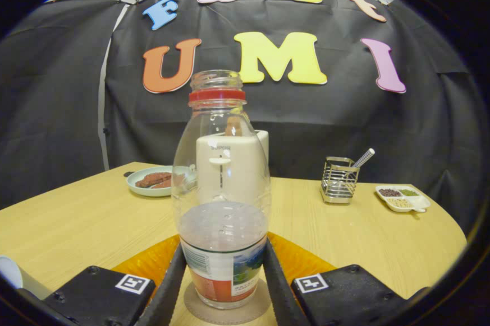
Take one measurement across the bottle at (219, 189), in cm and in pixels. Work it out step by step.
Physical size ≈ 5.7 cm
Edges: (171, 191), (269, 188)
Size in the image = √((269 − 171)² + (191 − 188)²) = 98 px
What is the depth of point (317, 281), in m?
0.06
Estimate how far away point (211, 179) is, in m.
0.09
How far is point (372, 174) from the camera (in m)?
0.48
